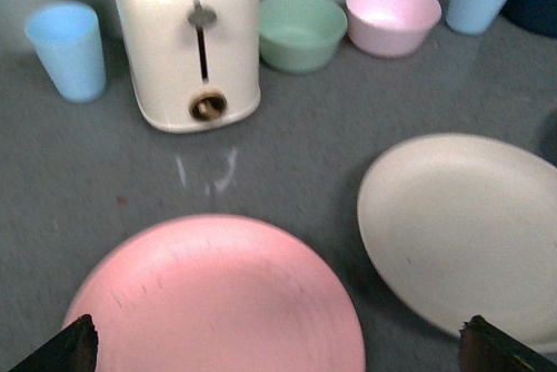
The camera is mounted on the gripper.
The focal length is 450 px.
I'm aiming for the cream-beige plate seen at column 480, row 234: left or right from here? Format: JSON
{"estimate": "right"}
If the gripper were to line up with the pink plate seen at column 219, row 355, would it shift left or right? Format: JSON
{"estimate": "left"}
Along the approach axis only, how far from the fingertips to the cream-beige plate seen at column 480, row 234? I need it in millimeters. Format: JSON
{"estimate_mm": 276}
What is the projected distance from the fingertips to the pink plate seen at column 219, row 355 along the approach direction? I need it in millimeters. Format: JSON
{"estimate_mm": 179}
